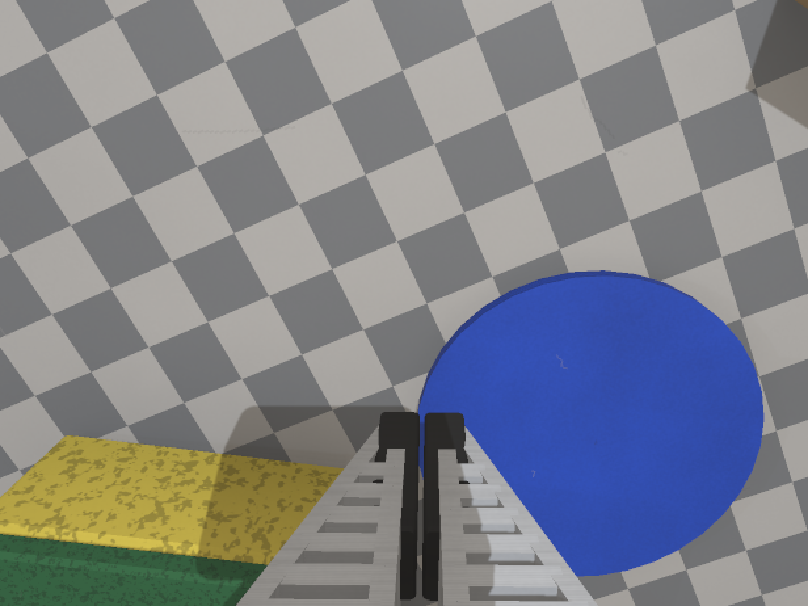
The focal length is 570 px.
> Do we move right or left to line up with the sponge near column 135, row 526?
left
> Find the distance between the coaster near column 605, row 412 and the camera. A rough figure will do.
about 6 inches
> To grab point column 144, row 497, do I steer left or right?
left
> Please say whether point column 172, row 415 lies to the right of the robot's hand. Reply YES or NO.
NO
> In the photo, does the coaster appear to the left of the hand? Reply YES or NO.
NO
